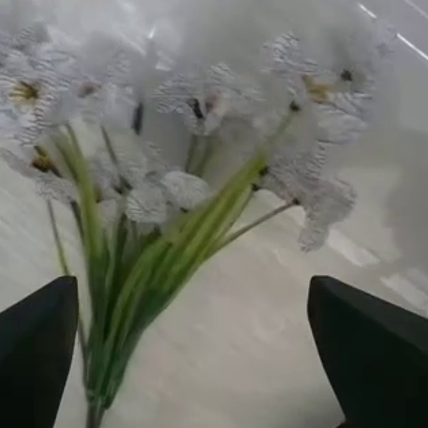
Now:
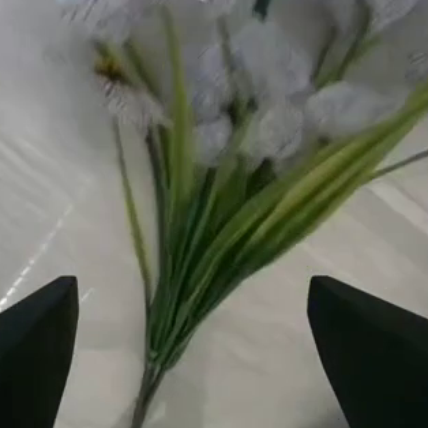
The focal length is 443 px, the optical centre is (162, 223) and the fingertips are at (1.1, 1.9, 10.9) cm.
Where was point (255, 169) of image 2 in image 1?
[150, 231]
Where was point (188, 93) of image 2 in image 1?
[91, 180]
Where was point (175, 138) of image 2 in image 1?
[84, 210]
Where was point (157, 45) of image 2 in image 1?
[70, 148]
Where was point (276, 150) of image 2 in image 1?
[147, 218]
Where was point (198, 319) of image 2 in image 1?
[125, 358]
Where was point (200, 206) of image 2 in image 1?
[114, 260]
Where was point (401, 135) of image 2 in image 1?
[240, 205]
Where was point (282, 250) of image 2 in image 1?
[173, 292]
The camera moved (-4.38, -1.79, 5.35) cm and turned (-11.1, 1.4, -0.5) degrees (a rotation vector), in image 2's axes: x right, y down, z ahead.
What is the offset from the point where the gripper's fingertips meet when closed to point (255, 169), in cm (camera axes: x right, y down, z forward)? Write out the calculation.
Same point in image 1: (150, 231)
Lens distortion: small
Corrected for the turn = (150, 231) rotated by (11.1, -1.4, 0.5) degrees = (139, 144)
Disparity in x = 139 - 255 = -116 px
Pixels from centre = 139 - 162 = -23 px
Depth = (focal length * move right - pixels from centre * move ahead) / disparity = (443 * (-4.38) - (-23) * 5.35) / (-116) = (-1940.34 - (-123.05)) / (-116) = -1817.29 / (-116) = 15.7 cm
Right of the camera = (x - centre x) * depth / focal length = (255 - 162) * 15.7 / 443 = 3.3 cm
Down from the camera = (y - centre y) * depth / focal length = (169 - 223) * 15.7 / 443 = -1.9 cm
Offset = (right, down, depth) - fingertips = (3.3, -1.9, 15.7) - (1.1, 1.9, 10.9) = (2.2, -3.8, 4.8) cm
If I closed now, would that point be between the fingertips? no
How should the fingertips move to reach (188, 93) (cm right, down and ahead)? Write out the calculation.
Same point in image 1: (91, 180)
Lens distortion: small
Corrected for the turn = (91, 180) rotated by (11.1, -1.4, 0.5) degrees = (78, 89)
Disparity in x = 78 - 188 = -110 px
Pixels from centre = 78 - 162 = -84 px
Depth = (focal length * move right - pixels from centre * move ahead) / disparity = (443 * (-4.38) - (-84) * 5.35) / (-110) = (-1940.34 - (-449.4)) / (-110) = -1490.94 / (-110) = 13.6 cm
Right of the camera = (x - centre x) * depth / focal length = (188 - 162) * 13.6 / 443 = 0.8 cm
Down from the camera = (y - centre y) * depth / focal length = (93 - 223) * 13.6 / 443 = -4.0 cm
Offset = (right, down, depth) - fingertips = (0.8, -4.0, 13.6) - (1.1, 1.9, 10.9) = (-0.3, -5.9, 2.7) cm
If I closed now, would that point be between the fingertips? no
